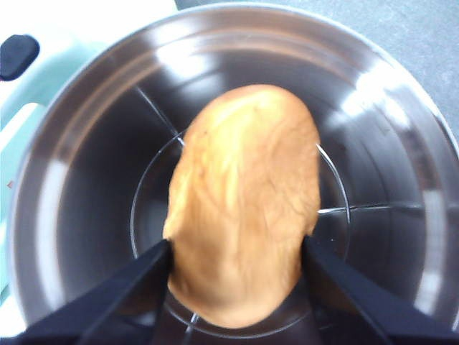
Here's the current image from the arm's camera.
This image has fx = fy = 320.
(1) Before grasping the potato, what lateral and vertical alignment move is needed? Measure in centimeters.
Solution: right: 0.2 centimeters, up: 2.5 centimeters
